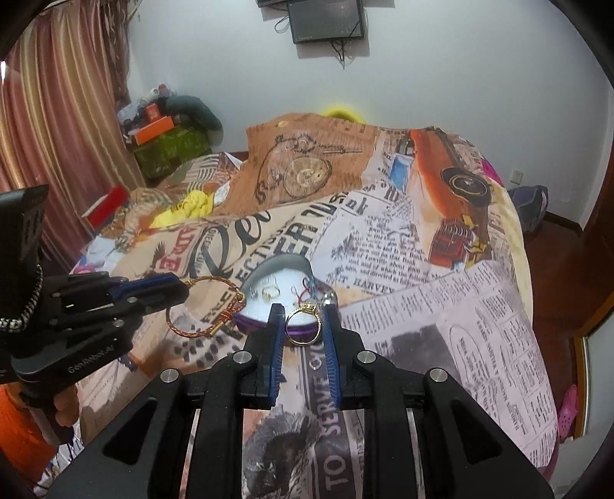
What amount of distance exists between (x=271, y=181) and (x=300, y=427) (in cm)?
55.8

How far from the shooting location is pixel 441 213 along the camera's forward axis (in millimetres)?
449

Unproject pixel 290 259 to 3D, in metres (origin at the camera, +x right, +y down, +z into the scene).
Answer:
(-0.010, 0.007, 0.270)

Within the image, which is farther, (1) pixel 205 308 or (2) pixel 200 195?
(2) pixel 200 195

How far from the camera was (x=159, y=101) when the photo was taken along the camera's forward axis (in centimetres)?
113.0

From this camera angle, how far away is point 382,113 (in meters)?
1.146

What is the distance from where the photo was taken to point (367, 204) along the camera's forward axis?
0.402 metres

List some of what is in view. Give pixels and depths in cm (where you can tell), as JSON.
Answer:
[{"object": "screen", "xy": [325, 19]}, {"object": "gold ring", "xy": [302, 325]}, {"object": "tin", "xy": [253, 320], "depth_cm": 20.4}, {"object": "curtain", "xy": [57, 115]}, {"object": "hanging bracelet", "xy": [215, 325]}]

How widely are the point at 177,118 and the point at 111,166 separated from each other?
662 millimetres

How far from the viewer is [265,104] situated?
1.328 m

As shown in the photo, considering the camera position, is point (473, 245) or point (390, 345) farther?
point (473, 245)

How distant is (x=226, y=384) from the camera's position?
0.063 m

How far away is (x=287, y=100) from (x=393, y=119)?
66.0cm

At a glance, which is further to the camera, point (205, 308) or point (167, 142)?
point (167, 142)

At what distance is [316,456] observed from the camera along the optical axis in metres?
0.118

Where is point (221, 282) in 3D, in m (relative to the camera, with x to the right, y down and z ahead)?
(-0.103, 0.038, 0.304)

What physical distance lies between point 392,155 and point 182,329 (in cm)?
63.0

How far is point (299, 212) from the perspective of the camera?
0.372 metres
